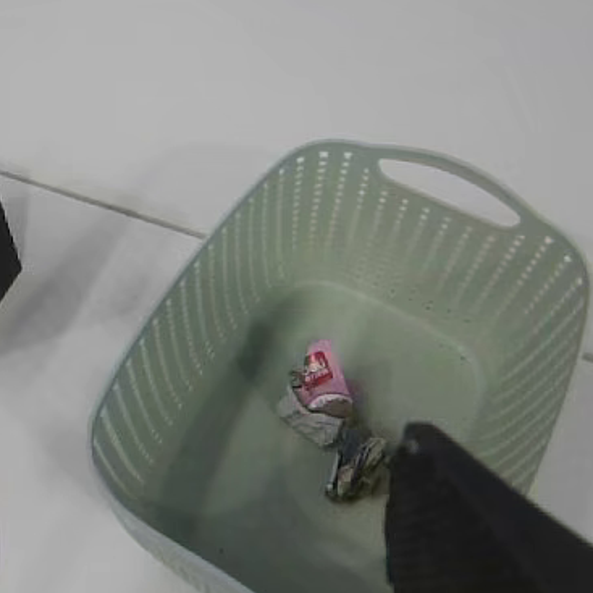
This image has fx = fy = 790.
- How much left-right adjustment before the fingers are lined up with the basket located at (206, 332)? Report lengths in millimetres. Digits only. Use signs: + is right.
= +15
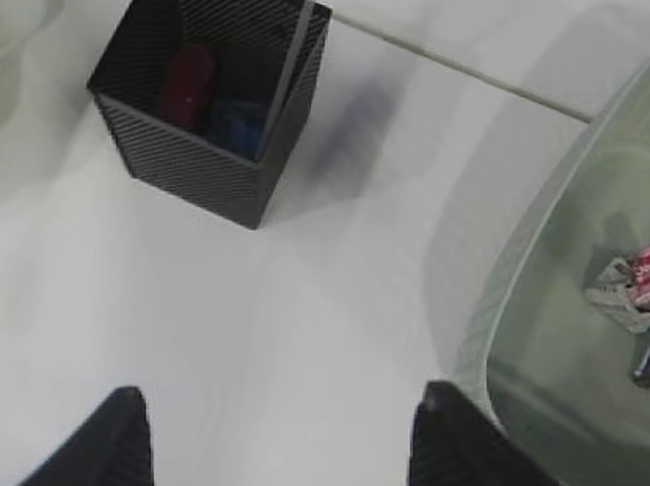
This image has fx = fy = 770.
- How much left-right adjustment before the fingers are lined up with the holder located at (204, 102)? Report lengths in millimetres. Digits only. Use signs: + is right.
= -30
